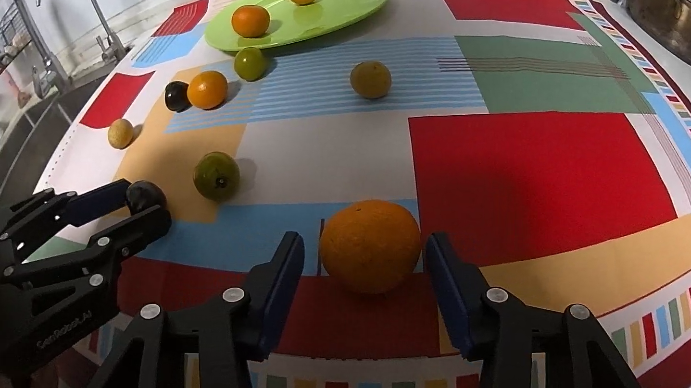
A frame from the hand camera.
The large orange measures 1.5 in across.
